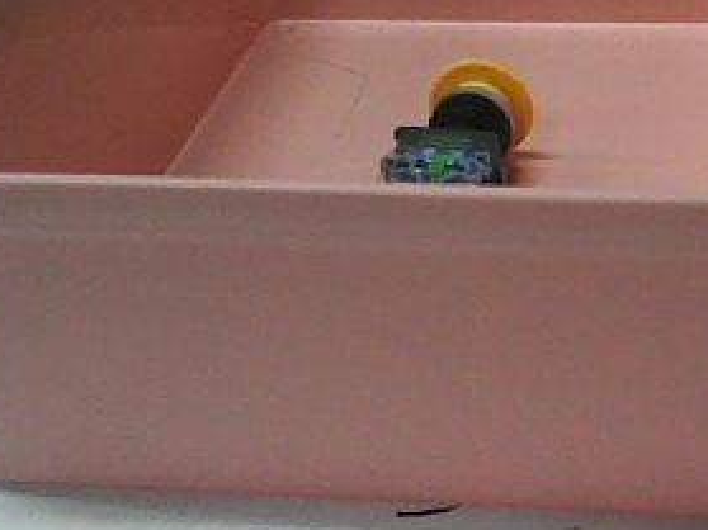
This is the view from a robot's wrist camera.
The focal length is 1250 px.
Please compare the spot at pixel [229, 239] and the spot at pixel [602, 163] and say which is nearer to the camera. The spot at pixel [229, 239] sits closer.
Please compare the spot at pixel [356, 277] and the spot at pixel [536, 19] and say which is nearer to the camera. The spot at pixel [356, 277] sits closer.
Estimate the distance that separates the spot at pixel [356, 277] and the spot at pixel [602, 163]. About 20.4 centimeters apart.
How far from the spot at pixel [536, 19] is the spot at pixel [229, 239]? Roughly 31.6 centimeters.
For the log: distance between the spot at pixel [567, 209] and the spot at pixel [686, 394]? roughly 5.7 centimeters
